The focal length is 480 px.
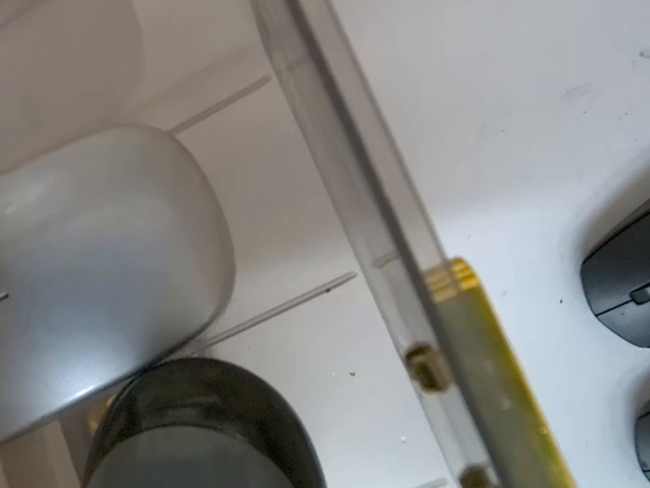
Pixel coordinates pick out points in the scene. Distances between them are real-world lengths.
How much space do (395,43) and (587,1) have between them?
0.300 ft

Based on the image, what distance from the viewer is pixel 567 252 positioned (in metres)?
0.280

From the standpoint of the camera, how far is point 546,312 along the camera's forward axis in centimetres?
27.9

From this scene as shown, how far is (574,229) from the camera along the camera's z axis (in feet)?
0.918

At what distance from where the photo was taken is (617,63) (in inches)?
11.08

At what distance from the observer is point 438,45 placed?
0.284 meters

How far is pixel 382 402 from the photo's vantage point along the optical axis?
0.921 ft

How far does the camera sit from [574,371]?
278 millimetres

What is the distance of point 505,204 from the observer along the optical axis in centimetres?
28.1

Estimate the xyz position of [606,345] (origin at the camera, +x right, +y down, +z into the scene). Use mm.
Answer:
(137, 49, 278)

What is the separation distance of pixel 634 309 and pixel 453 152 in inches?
4.31

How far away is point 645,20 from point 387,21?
12.1 centimetres

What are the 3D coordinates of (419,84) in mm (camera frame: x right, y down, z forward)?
(47, -80, 284)

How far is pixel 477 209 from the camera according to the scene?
0.281m

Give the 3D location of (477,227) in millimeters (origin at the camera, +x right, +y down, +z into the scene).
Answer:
(76, -7, 281)
